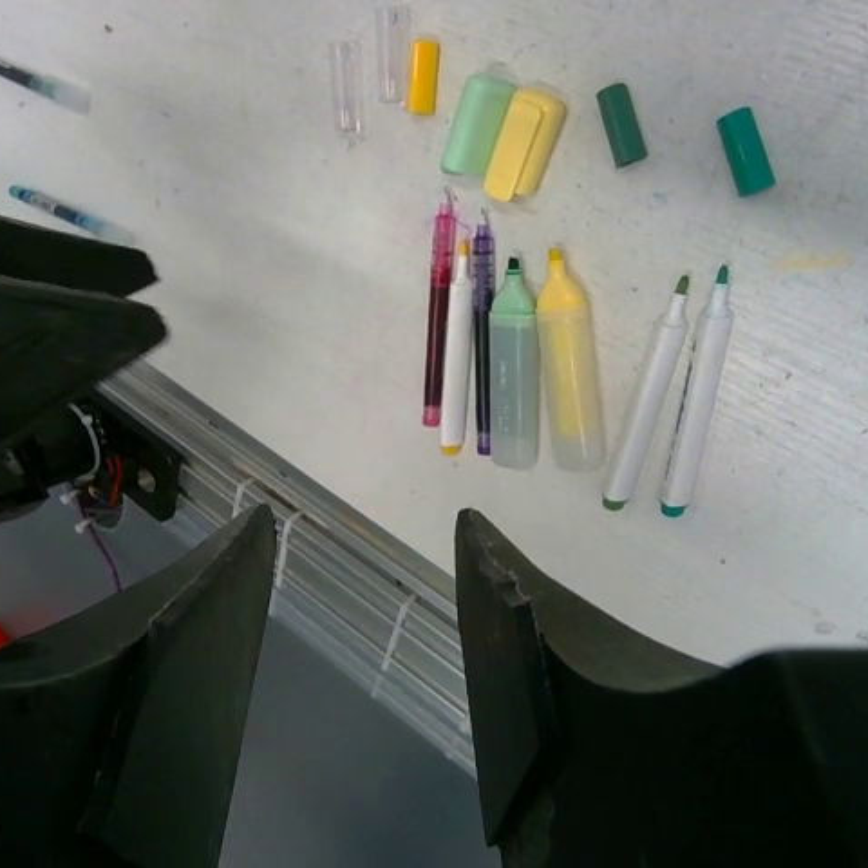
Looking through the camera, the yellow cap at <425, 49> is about 13 inches away.
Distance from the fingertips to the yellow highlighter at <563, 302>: 8 inches.
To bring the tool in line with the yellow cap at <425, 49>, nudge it right.
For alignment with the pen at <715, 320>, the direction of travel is right.
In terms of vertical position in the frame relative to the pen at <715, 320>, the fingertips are further down.
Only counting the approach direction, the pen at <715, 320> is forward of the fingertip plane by 5 inches.
